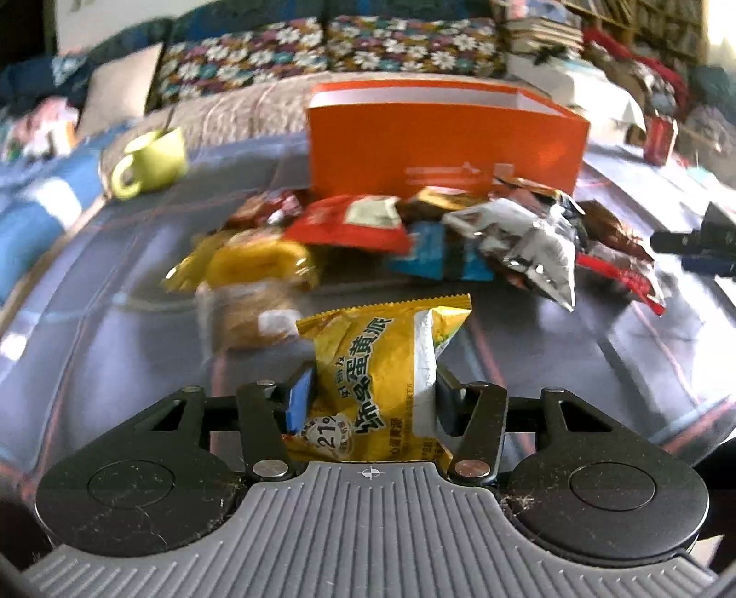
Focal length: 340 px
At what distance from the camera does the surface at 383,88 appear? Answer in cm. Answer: 38.9
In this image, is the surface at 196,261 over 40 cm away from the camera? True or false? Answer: false
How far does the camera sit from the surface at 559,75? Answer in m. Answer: 0.898
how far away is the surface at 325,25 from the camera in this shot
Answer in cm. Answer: 112.1
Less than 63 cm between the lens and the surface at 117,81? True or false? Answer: false
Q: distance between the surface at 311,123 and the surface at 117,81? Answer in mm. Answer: 1476
